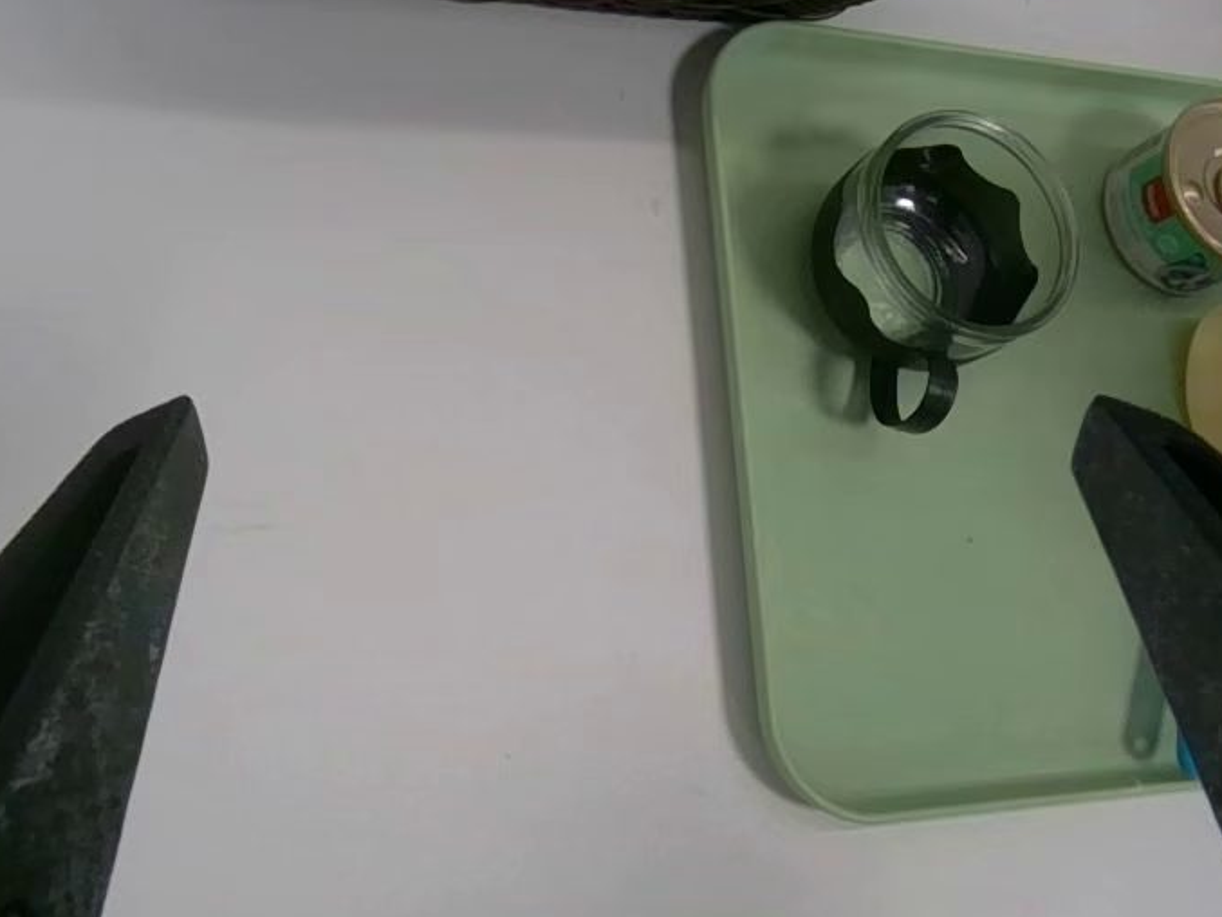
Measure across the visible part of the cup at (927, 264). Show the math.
Physical span ≈ 8.6 cm
Edges: (849, 338), (1043, 157)
Span in pixels = √((1043 - 849)² + (338 - 157)²) = 265 px
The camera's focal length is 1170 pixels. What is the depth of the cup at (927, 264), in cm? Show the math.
Depth = focal length × physical span / span in pixels = 1170 × 8.6 / 265 = 38.0 cm
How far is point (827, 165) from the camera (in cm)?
40.4
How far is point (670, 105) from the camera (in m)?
0.394
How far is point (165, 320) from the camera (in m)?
0.332
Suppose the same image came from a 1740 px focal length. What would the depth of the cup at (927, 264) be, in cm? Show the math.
Depth = focal length × physical span / span in pixels = 1740 × 8.6 / 265 = 56.5 cm
